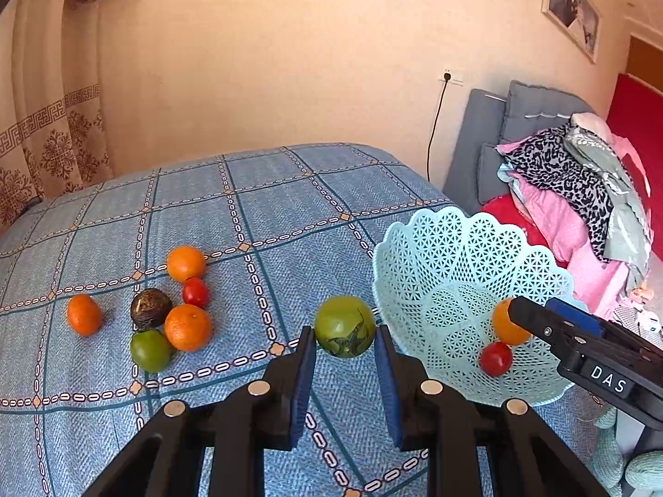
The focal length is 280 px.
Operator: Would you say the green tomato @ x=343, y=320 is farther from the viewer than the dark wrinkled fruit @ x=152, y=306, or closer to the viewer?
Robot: closer
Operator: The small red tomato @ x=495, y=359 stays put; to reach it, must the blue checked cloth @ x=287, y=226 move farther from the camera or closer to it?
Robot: closer
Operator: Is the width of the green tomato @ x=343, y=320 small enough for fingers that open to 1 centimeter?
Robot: no
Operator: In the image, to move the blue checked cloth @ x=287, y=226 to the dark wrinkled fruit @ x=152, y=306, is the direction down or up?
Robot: down
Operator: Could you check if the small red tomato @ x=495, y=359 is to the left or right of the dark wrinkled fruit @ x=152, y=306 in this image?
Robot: right
